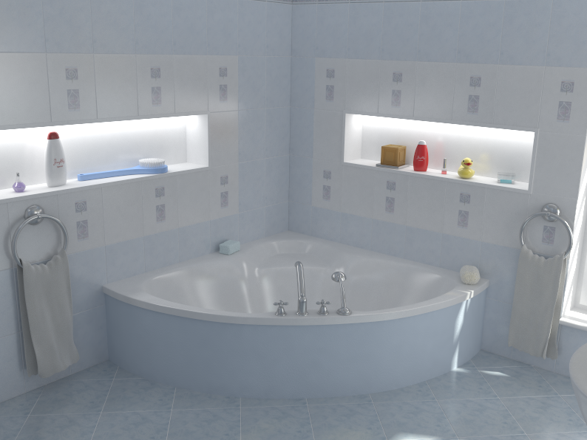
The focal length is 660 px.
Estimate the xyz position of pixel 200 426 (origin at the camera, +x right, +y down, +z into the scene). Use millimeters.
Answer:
(-433, 966, 3073)

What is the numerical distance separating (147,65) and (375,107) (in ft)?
4.59

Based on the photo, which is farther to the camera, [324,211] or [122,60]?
[324,211]

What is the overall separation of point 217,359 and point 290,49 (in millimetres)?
2188

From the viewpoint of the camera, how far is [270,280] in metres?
4.18

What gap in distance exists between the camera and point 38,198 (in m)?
3.23

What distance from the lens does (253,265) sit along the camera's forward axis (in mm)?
4185

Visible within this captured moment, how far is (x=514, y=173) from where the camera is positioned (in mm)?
3715

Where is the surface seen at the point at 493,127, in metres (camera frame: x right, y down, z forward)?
(1.11, -0.51, 3.60)

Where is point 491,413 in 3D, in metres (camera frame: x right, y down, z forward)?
(0.98, 0.96, 3.20)

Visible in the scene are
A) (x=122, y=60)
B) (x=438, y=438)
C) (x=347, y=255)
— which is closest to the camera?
(x=438, y=438)

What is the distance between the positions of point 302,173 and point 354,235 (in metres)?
0.58

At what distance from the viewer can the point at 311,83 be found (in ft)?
14.3

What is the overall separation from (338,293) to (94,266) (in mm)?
1495

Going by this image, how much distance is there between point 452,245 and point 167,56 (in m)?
1.97

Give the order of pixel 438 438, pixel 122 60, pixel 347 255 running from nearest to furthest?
pixel 438 438 < pixel 122 60 < pixel 347 255

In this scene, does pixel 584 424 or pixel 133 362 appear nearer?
pixel 584 424

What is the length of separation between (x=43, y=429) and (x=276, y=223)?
2115 mm

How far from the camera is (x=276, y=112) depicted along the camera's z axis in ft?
14.5

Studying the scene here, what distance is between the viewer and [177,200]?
389 centimetres

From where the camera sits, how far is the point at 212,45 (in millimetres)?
3893

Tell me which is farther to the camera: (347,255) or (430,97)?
(347,255)

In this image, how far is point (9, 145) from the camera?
327 centimetres
